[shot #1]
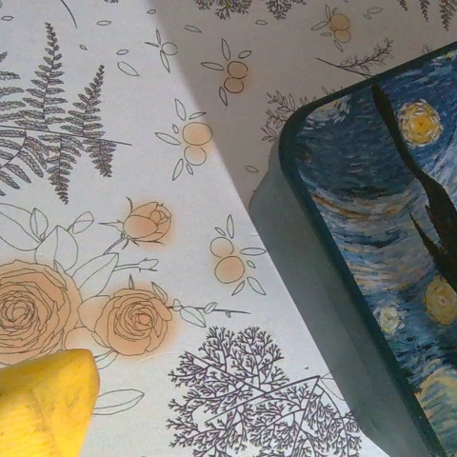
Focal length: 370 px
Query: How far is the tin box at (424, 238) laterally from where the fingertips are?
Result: 3.7 cm to the right, roughly.
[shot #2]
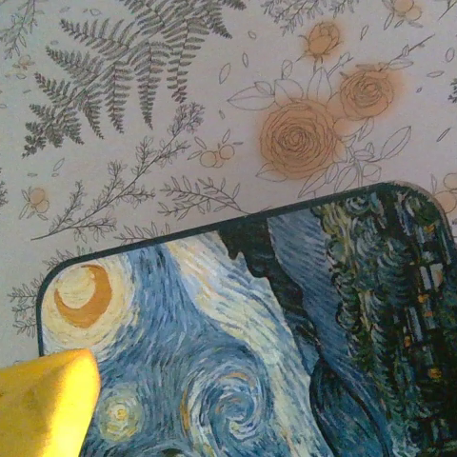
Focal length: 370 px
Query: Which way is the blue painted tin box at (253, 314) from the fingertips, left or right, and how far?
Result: My estimate is 0.8 cm to the left.
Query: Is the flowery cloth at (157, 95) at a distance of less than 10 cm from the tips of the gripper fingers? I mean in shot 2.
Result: nope
